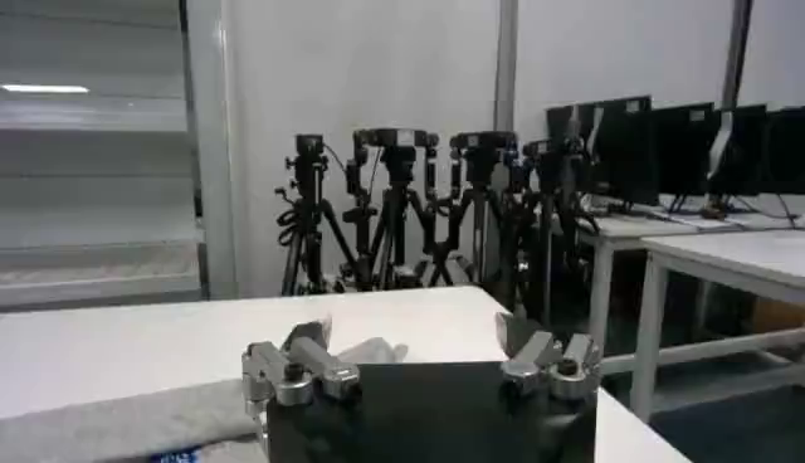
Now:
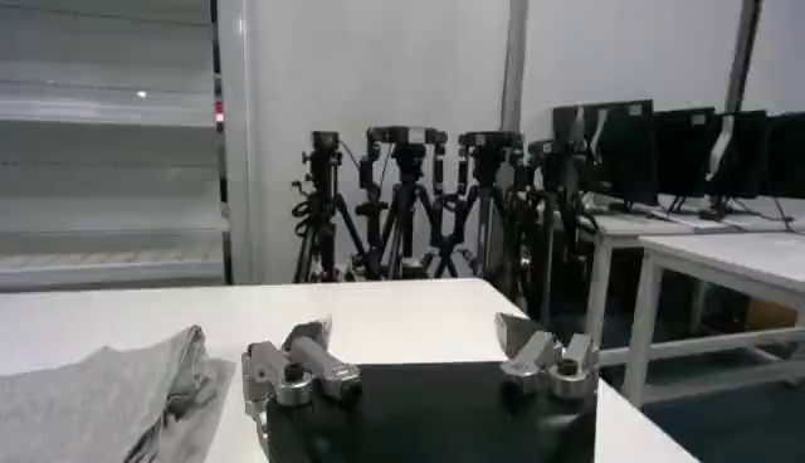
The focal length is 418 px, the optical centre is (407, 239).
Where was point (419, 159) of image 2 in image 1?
[409, 162]
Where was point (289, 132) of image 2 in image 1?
[272, 137]
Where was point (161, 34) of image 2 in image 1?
[135, 37]
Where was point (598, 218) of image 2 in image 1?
[597, 219]
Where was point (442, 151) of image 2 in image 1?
[433, 154]
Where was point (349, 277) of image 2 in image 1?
[338, 288]
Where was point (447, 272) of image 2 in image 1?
[441, 280]
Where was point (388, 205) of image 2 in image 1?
[377, 211]
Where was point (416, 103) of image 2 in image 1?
[406, 106]
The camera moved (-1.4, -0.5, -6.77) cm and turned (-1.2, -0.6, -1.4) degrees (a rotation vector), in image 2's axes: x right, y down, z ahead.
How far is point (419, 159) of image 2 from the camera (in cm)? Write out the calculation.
In image 1: (409, 162)
Lens distortion: small
Corrected for the turn = (409, 162) rotated by (1.2, 0.6, 1.4) degrees = (415, 153)
Parallax in y = 153 - 159 = -6 px, too small to triangulate
Depth by eye ≈ 128.5 cm
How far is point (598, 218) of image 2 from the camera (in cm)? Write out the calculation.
In image 1: (597, 219)
Lens distortion: small
Corrected for the turn = (597, 219) rotated by (1.2, 0.6, 1.4) degrees = (603, 215)
Parallax in x = 603 - 598 = 5 px, too small to triangulate
Depth by eye ≈ 156.7 cm
